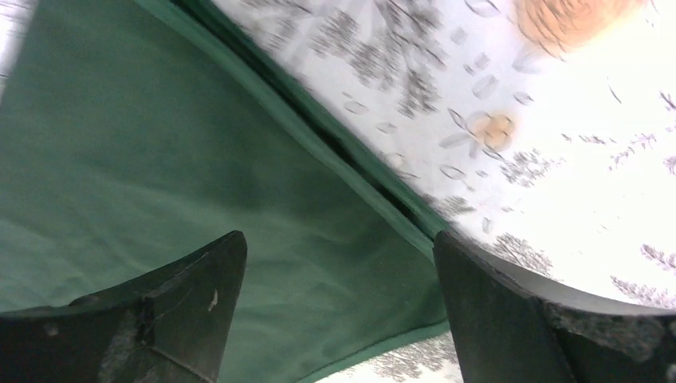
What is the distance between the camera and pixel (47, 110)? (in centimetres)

Close to 16.6 centimetres.

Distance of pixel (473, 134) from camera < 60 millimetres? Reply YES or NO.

NO

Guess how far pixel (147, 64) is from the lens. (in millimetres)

145 millimetres, roughly.

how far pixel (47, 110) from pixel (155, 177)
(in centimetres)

Roughly 5.9 centimetres in a straight line.

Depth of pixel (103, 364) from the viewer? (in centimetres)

Estimated at 6.2 centimetres.

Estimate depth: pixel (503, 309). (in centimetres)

It's about 8.7 centimetres away.

